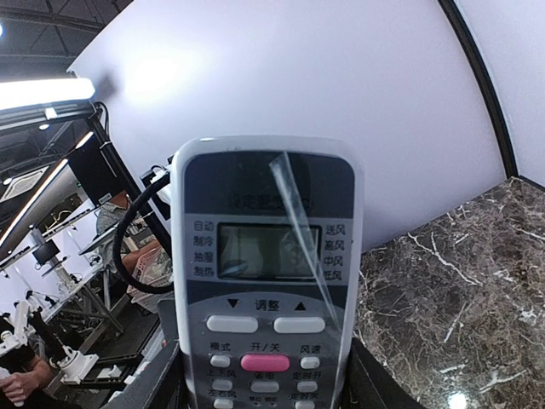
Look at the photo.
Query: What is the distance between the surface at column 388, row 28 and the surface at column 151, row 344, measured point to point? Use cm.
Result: 114.4
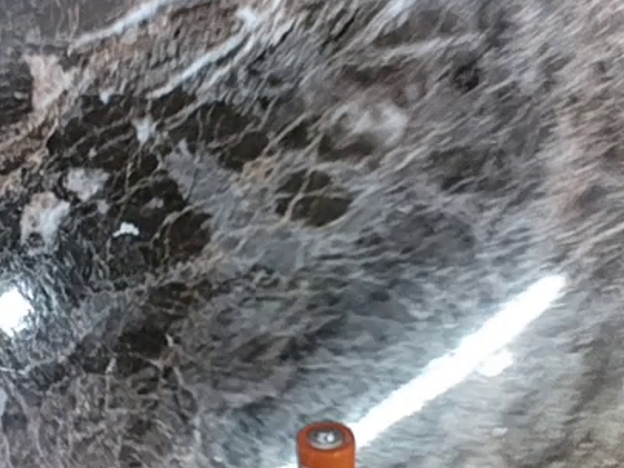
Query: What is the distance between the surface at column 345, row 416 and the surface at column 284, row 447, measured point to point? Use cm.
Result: 1.9
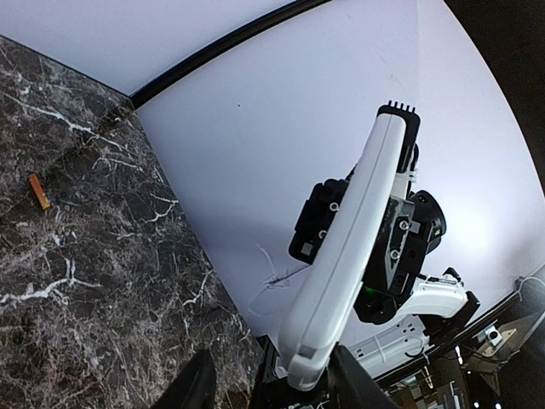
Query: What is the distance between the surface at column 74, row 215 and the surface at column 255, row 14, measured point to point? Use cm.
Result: 63.4
